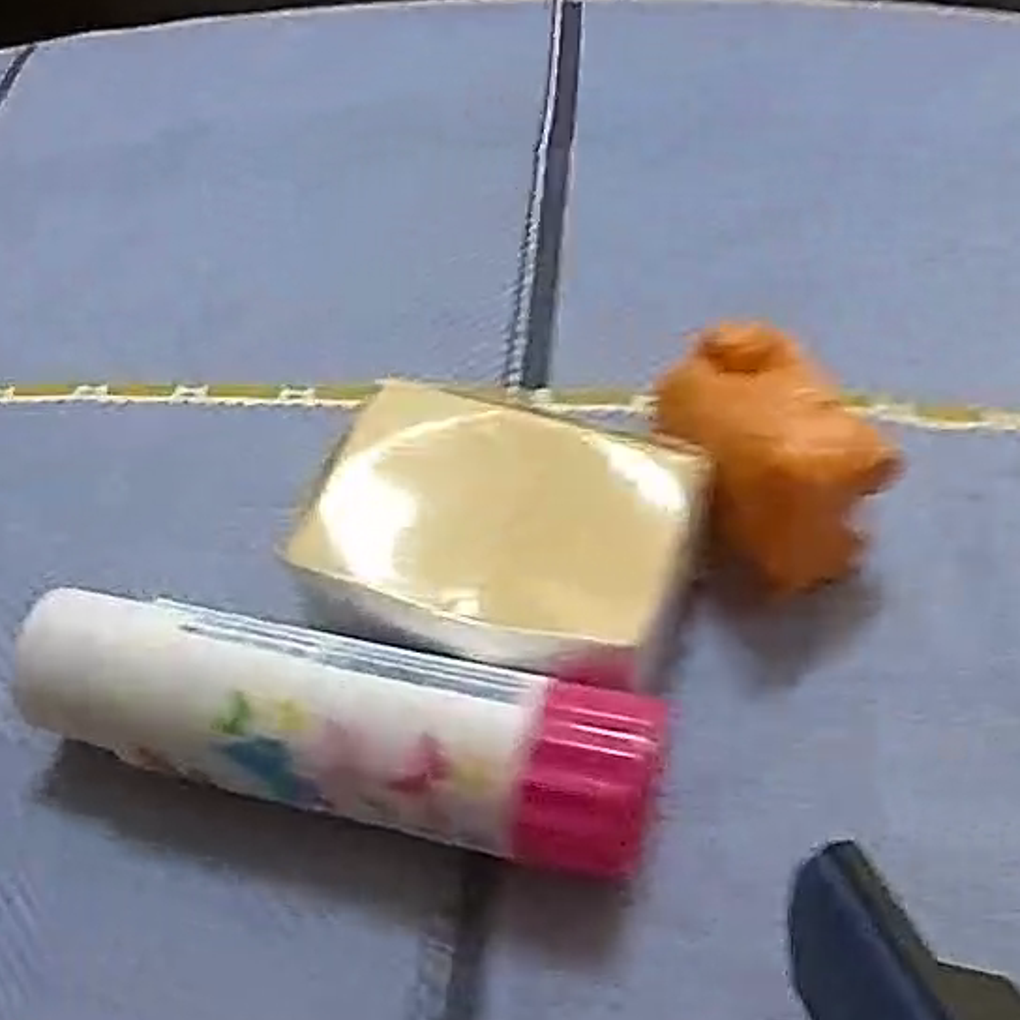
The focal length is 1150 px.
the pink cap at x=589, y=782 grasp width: 1.6 centimeters
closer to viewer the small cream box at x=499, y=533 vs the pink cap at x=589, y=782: the pink cap
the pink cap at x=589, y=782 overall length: 2.2 centimeters
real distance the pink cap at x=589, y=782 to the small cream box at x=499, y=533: 3.9 centimeters
